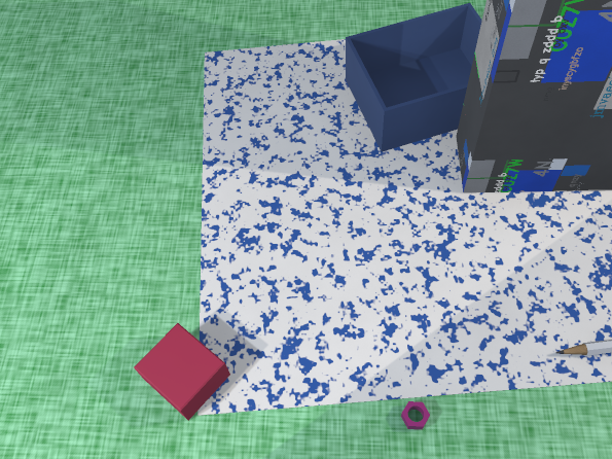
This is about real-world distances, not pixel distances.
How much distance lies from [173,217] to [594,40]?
1.075 feet

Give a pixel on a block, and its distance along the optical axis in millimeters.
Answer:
(182, 371), 428 millimeters

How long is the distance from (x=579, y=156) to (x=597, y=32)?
0.122 m

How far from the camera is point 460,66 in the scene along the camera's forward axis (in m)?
0.585

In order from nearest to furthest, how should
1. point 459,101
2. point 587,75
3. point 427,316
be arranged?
1. point 587,75
2. point 427,316
3. point 459,101

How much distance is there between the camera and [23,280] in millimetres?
500

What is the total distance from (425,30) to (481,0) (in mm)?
110

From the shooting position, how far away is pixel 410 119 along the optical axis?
0.520 meters

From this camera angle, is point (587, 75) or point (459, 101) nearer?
point (587, 75)

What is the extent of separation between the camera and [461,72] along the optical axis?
581 mm

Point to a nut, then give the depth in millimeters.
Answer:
(420,409), 427 millimeters

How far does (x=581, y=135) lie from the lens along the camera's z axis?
0.454 metres

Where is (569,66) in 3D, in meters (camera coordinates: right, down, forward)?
(0.162, -0.100, 0.398)

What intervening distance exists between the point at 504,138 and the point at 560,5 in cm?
11.6

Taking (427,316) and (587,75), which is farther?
(427,316)

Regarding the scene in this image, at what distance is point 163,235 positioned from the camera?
515 millimetres

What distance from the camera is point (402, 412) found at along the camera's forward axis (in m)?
0.424

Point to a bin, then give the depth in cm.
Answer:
(412,74), 58.4 cm

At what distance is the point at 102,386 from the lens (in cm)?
45.3

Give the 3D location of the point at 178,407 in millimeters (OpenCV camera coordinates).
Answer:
(-82, 115, 415)
